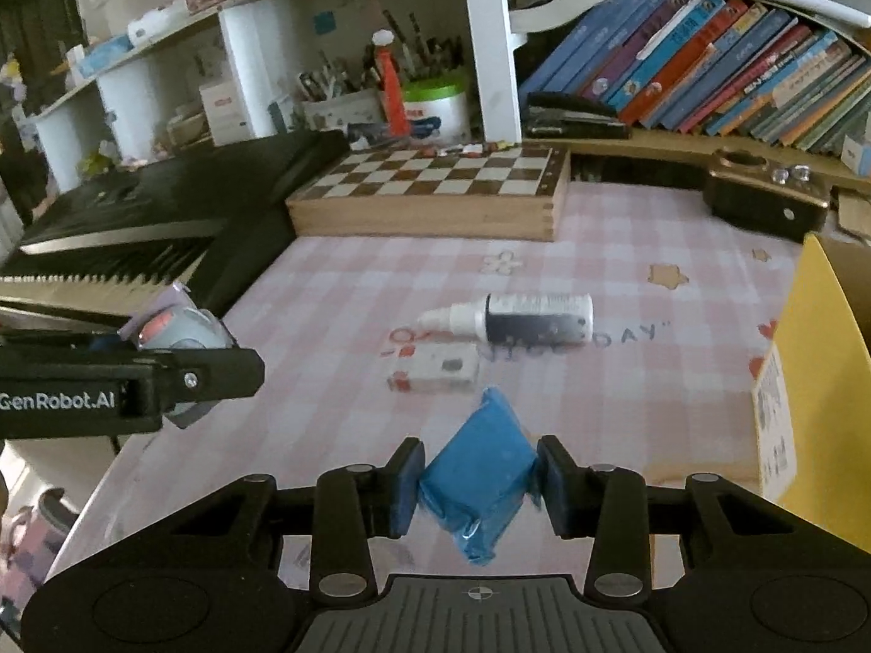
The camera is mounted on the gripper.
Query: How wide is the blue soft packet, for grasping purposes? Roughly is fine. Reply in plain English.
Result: 3 cm or so.
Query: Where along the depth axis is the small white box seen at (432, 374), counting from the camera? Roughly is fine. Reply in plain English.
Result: It's about 29 cm away.
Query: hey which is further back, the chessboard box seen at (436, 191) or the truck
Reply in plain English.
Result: I think the chessboard box.
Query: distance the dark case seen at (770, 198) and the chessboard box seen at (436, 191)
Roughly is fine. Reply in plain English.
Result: About 32 cm.
